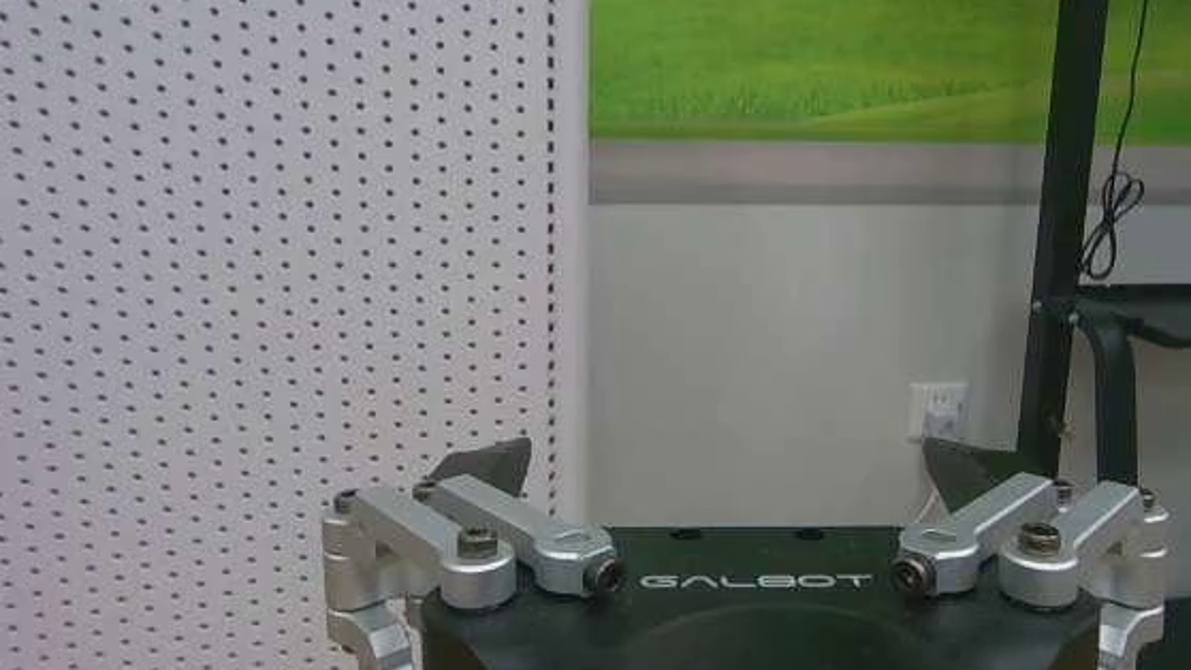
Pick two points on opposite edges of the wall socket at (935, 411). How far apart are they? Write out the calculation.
Actual size ≈ 8.1 cm
Endpoints: (910, 411), (965, 411)
Size in the image = 965 - 910 = 55 px
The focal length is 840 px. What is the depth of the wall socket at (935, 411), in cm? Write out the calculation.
Distance from the camera = focal length × actual size / size in the image = 840 × 8.1 / 55 = 123.7 cm
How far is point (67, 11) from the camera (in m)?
0.510
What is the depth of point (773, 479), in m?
1.211
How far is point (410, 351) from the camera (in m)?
0.575
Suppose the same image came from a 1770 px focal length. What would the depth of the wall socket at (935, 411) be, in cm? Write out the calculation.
Distance from the camera = focal length × actual size / size in the image = 1770 × 8.1 / 55 = 260.7 cm
